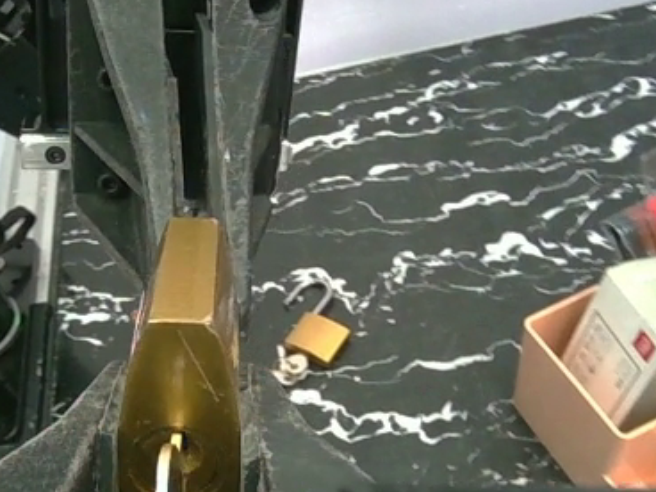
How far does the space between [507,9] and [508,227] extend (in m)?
0.290

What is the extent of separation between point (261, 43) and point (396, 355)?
0.389 metres

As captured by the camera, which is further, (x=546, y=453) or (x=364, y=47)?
(x=364, y=47)

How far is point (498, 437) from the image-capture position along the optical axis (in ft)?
1.638

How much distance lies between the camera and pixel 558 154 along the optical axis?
65.8cm

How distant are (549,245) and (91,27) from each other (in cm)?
46.4

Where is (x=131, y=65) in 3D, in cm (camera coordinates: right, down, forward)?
(-4.5, -4.1, 17.3)

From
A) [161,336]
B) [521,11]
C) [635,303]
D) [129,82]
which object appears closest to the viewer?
[161,336]

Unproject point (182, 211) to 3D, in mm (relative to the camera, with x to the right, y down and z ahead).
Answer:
(-32, -7, 165)

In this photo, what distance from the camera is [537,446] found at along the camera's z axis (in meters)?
0.493

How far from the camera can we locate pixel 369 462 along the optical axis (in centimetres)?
49.4

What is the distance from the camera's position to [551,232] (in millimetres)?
604

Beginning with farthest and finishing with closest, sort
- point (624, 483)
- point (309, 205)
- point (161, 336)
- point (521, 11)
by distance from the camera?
point (521, 11) > point (309, 205) > point (624, 483) > point (161, 336)

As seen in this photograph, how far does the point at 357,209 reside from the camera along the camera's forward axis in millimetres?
642

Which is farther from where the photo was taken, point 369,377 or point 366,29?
point 366,29

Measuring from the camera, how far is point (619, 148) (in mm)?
654

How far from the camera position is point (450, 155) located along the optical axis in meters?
0.672

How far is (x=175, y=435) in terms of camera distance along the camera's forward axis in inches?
4.04

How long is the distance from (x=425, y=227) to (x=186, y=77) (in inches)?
17.57

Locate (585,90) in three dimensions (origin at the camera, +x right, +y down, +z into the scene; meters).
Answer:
(0.218, -0.133, 0.706)

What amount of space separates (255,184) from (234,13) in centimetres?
5.9

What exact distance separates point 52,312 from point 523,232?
373 mm

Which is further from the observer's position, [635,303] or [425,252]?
[425,252]
